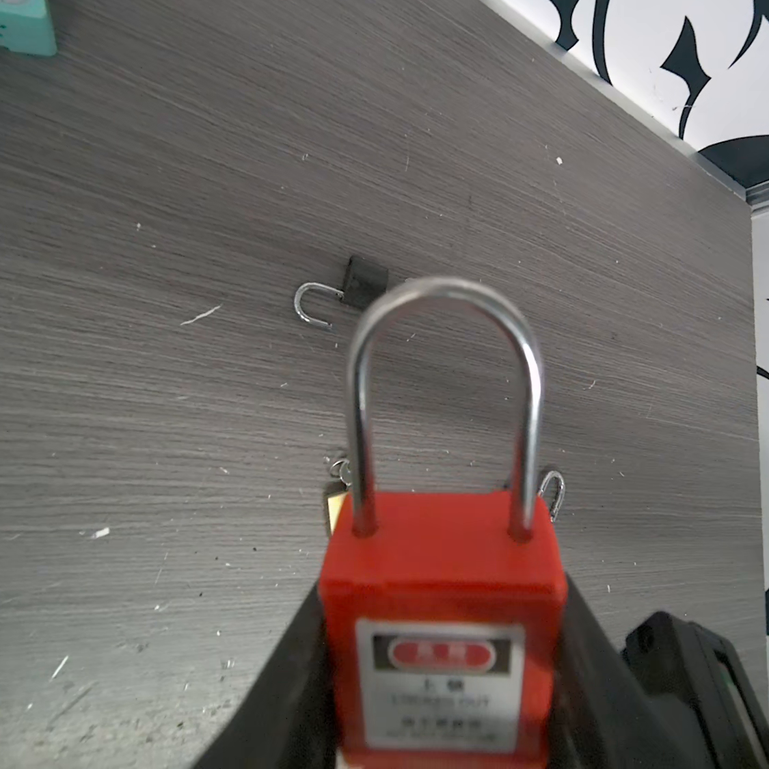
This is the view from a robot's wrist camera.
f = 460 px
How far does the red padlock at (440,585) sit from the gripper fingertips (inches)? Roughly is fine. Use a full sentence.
The separation between the fingertips and the red padlock at (440,585) measures 1 inch.
